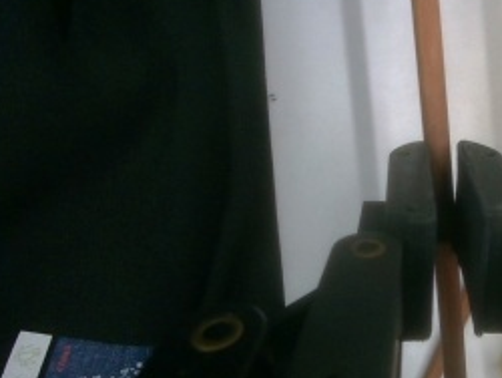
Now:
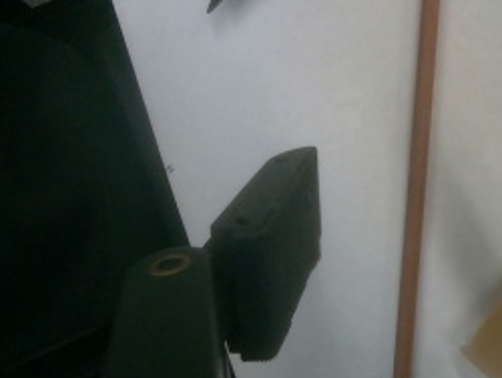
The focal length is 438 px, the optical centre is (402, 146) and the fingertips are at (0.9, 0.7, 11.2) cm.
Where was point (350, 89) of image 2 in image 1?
[475, 83]
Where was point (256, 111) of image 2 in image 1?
[376, 70]
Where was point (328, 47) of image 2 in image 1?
[469, 30]
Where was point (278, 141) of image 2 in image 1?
[389, 110]
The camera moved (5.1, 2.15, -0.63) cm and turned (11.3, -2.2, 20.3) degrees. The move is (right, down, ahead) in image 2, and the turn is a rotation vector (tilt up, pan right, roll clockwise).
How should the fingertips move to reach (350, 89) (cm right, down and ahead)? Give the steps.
In image 1: (475, 83)
Lens distortion: small
Without the rotation = (475, 83) rotated by (-11.3, 2.2, -20.3) degrees = (480, 144)
Disparity in x = 480 - 350 = 130 px
Pixels from centre = 480 - 402 = 78 px
Depth = (focal length * move right - pixels from centre * move ahead) / disparity = (438 * 5.1 - 78 * (-0.63)) / 130 = (2233.8 - (-49.14)) / 130 = 2282.94 / 130 = 17.6 cm
Right of the camera = (x - centre x) * depth / focal length = (350 - 402) * 17.6 / 438 = -2.1 cm
Down from the camera = (y - centre y) * depth / focal length = (89 - 146) * 17.6 / 438 = -2.3 cm
From the fingertips = (right, down, depth) - fingertips = (-2.1, -2.3, 17.6) - (0.9, 0.7, 11.2) = (-3.0, -3.0, 6.4) cm
Between the fingers? no
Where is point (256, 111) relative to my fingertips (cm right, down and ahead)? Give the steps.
In image 1: (376, 70)
Lens distortion: small
Without the rotation = (376, 70) rotated by (-11.3, 2.2, -20.3) degrees = (383, 166)
Disparity in x = 383 - 256 = 127 px
Pixels from centre = 383 - 402 = -19 px
Depth = (focal length * move right - pixels from centre * move ahead) / disparity = (438 * 5.1 - (-19) * (-0.63)) / 127 = (2233.8 - 11.97) / 127 = 2221.83 / 127 = 17.5 cm
Right of the camera = (x - centre x) * depth / focal length = (256 - 402) * 17.5 / 438 = -5.8 cm
Down from the camera = (y - centre y) * depth / focal length = (111 - 146) * 17.5 / 438 = -1.4 cm
From the fingertips = (right, down, depth) - fingertips = (-5.8, -1.4, 17.5) - (0.9, 0.7, 11.2) = (-6.7, -2.1, 6.3) cm
Between the fingers? no
